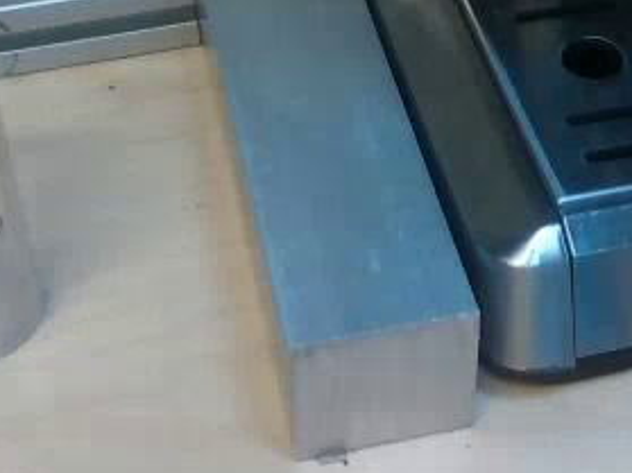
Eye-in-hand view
I want to know how far the espresso machine located at (526, 263) is from the camera. A rough figure will do. Use a full sentence.
The image puts the espresso machine located at (526, 263) at a depth of 353 millimeters.
Length of the straight line joining the surface at (254, 347) and the espresso machine located at (526, 263)? A rough figure will do. Use a full sentence.
In the real scene, the surface at (254, 347) and the espresso machine located at (526, 263) are separated by 92 millimeters, point to point.
What's the depth of the metal bar located at (322, 173) in this frame? A rough figure will do. Use a full sentence.
The depth of the metal bar located at (322, 173) is 380 millimeters.
Which one is deeper in the image, the surface at (424, 338) or the surface at (71, 284)? Use a full sentence.
Between the surface at (424, 338) and the surface at (71, 284), the one that lies farther from the camera is the surface at (71, 284).
At what distance from the camera does the surface at (526, 96) appear? A rough figure will do. Use a full sentence.
The z-distance from the camera to the surface at (526, 96) is 386 millimeters.
Find the depth of the surface at (254, 347). A rough figure will do. Use a full sentence.
In this image, the depth of the surface at (254, 347) is roughly 403 millimeters.
The surface at (417, 272) closer than 860 millimeters to the lens? Yes or no?
Yes.
